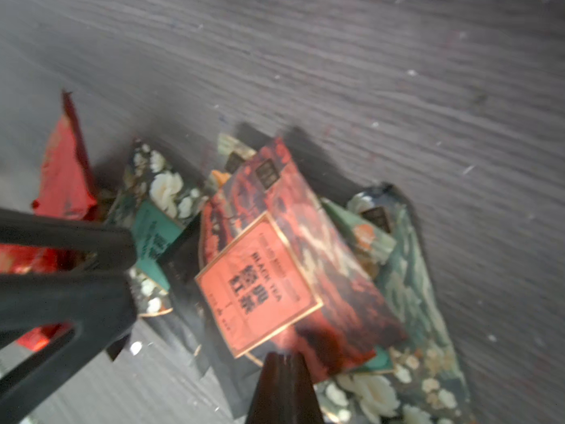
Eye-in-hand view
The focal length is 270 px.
**Question:** up/down in my cam frame to face the orange label located at column 264, row 284
Answer in a sentence.
**Answer:** That's a move up.

**Question:** So how far away from us is the orange label located at column 264, row 284 in this picture? I need it in cm. Answer in a sentence.
**Answer:** The depth is 9.8 cm.

